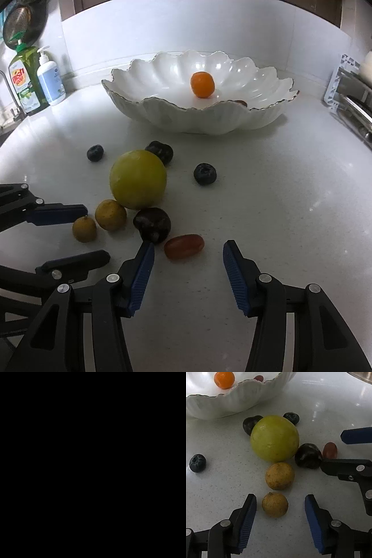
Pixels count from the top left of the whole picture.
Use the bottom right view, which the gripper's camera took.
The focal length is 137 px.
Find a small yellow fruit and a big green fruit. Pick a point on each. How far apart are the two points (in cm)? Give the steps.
Small yellow fruit: pixel (274, 504), depth ≈ 10.8 cm
Big green fruit: pixel (274, 438), depth ≈ 12.0 cm
Difference in the image plane ≈ 5.6 cm
Depth difference = 12.0 − 10.8 = 1.2 cm
Distance = √(difference in the image plane² + depth difference²) = √(5.6² + 1.2²) = 5.7 cm
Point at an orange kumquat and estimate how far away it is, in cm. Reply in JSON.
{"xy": [224, 378], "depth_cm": 21.8}
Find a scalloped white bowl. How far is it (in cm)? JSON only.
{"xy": [228, 400], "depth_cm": 14.0}
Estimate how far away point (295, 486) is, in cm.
13.6
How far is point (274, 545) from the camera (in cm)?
10.4
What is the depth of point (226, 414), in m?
0.176
